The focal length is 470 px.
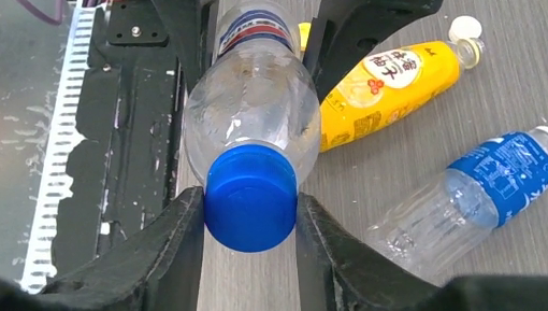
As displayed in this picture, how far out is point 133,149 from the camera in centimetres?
47.1

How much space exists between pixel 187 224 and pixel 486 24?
0.503 metres

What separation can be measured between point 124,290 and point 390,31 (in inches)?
5.14

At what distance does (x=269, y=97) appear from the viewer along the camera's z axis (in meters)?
0.174

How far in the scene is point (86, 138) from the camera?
1.555 ft

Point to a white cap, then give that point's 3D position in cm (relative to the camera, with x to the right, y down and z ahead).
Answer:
(466, 28), at (20.3, -13.4, 49.4)

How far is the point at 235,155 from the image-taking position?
0.149m

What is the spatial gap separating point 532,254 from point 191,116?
37.3 cm

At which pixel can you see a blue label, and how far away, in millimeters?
(509,172), 393 millimeters

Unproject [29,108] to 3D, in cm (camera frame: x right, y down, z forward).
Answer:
(-26.3, -5.1, 48.8)

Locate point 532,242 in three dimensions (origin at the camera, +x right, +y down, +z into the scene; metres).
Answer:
(0.235, 0.079, 0.429)

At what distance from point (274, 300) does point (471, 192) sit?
0.192 m

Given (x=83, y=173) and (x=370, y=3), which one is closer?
(x=370, y=3)

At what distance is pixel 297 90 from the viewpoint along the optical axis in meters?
0.181

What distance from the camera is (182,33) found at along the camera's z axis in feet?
0.584

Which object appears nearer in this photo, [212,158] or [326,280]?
[326,280]

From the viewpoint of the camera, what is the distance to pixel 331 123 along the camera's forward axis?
415mm

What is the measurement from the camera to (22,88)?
497mm
